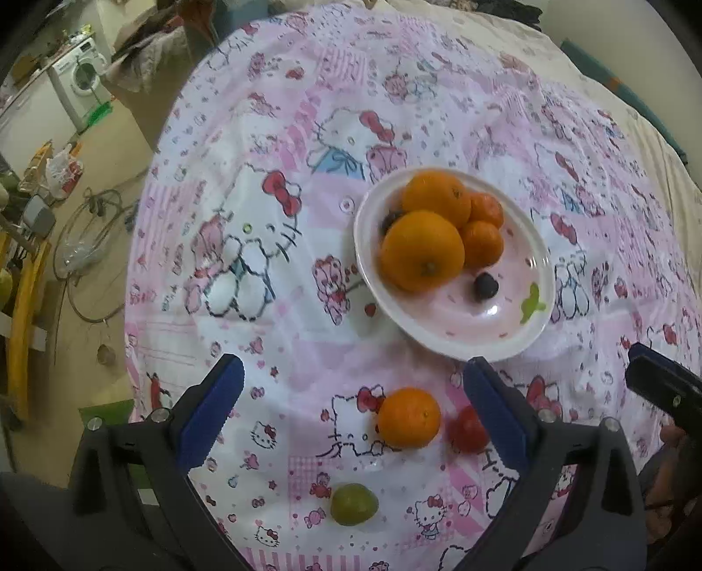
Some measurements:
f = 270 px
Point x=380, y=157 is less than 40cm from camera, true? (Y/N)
Y
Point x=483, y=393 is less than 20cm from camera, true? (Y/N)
Y
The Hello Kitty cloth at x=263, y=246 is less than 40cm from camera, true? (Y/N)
Y
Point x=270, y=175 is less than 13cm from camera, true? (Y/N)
N
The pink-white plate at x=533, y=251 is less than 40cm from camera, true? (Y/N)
Y
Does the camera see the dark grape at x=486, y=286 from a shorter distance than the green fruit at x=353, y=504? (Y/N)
N
